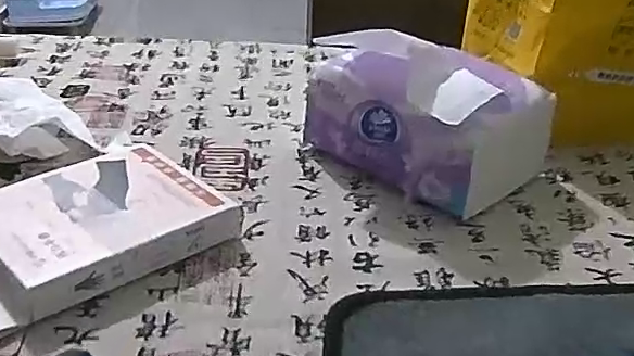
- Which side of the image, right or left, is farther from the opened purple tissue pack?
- Left
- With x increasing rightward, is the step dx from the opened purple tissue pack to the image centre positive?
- No
